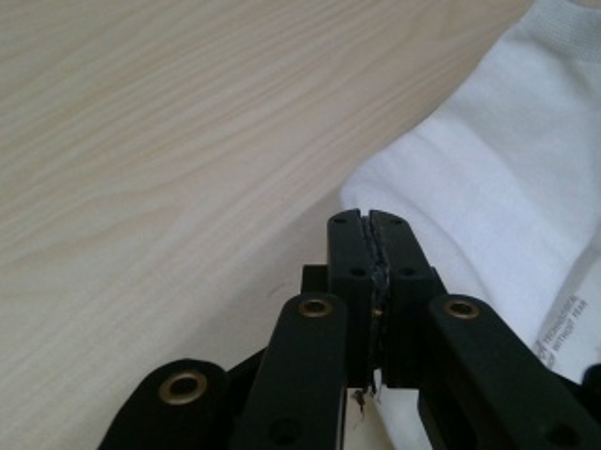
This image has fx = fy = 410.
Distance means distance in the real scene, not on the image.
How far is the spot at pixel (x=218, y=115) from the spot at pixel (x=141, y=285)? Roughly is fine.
The Euclidean distance from the spot at pixel (x=218, y=115) to the spot at pixel (x=141, y=285) measures 98 millimeters.
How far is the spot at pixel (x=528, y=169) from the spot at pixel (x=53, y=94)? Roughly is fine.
The Euclidean distance from the spot at pixel (x=528, y=169) to the spot at pixel (x=53, y=94) measures 230 millimeters.
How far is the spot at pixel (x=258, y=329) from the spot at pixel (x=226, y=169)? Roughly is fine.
The Euclidean distance from the spot at pixel (x=258, y=329) to the spot at pixel (x=226, y=169) measures 80 millimeters.
